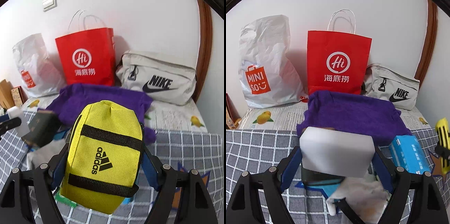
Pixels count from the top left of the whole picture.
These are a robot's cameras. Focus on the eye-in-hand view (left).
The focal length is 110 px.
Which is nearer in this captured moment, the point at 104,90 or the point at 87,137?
the point at 87,137

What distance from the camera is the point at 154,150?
248 millimetres

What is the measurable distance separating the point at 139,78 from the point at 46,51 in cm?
42.9

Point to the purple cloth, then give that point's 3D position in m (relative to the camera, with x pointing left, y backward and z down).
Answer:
(96, 98), at (0.062, -0.419, -0.054)

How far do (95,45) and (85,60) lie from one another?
0.07 meters

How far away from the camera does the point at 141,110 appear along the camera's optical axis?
0.32 m

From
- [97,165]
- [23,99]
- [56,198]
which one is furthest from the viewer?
[23,99]

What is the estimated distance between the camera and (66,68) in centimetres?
42.7

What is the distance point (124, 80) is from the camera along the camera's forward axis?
1.348 feet

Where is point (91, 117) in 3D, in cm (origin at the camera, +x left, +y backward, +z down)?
(1.9, -9.9, 0.6)

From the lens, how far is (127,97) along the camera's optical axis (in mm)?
402

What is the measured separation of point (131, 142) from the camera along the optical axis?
0.10 m

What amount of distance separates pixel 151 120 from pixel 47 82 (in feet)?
1.53

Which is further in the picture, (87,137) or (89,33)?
(89,33)

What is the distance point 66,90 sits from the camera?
42.5 cm

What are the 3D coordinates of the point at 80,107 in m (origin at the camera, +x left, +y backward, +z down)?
(0.115, -0.384, -0.019)

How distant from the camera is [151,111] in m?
0.36

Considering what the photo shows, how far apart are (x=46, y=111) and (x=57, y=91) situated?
0.680 feet
